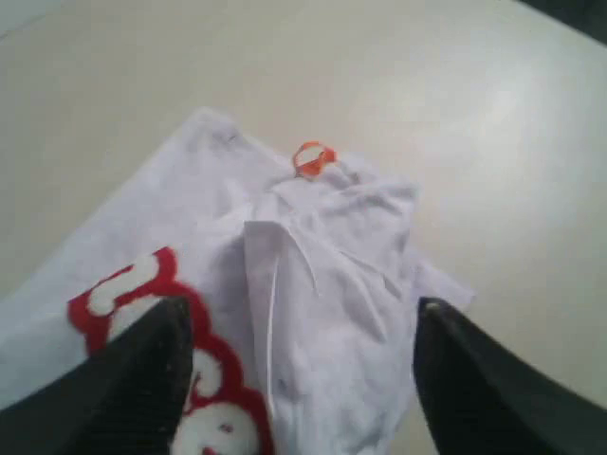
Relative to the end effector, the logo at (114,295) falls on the left.
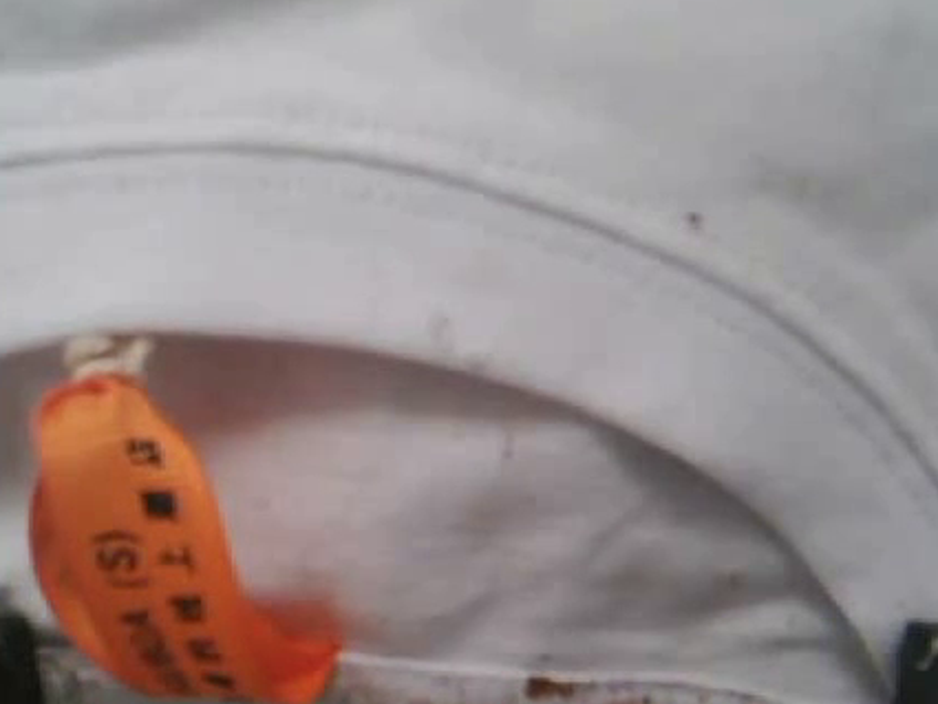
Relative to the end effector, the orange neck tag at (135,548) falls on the left.
